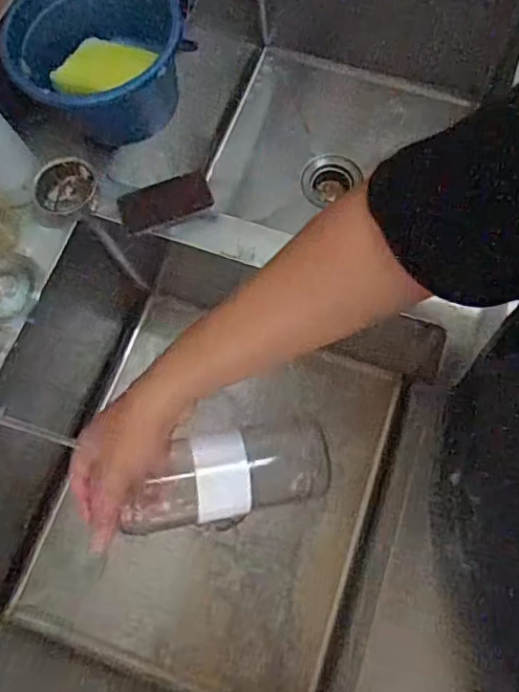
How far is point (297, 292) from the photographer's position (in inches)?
18.18

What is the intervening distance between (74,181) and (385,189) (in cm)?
42.7

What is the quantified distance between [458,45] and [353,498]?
787 mm

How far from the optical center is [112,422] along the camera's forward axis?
0.513m

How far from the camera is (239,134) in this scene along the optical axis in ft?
3.285

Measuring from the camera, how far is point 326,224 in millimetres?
431

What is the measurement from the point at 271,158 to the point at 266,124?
60mm

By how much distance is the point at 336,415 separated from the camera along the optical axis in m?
0.882

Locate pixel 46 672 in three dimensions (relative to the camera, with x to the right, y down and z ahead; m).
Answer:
(-0.261, 0.398, 0.817)

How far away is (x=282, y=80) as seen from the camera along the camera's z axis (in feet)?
3.183

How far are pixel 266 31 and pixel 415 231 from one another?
748mm

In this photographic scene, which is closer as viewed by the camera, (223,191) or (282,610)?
(282,610)

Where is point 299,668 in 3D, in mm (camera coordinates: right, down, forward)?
(57, 420, 841)

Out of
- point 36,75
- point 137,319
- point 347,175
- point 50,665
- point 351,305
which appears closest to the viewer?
point 351,305

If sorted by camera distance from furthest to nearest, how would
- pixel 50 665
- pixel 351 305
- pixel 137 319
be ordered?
1. pixel 137 319
2. pixel 50 665
3. pixel 351 305

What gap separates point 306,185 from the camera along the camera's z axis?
1.038m

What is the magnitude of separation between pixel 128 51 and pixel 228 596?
73.4 centimetres

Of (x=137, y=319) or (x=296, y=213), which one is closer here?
(x=137, y=319)

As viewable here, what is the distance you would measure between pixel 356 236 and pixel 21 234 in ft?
1.506

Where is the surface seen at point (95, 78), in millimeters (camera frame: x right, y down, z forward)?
(-193, -316, 666)

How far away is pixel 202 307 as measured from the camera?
3.114 feet

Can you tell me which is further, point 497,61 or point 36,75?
point 497,61

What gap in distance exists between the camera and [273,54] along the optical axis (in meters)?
0.954
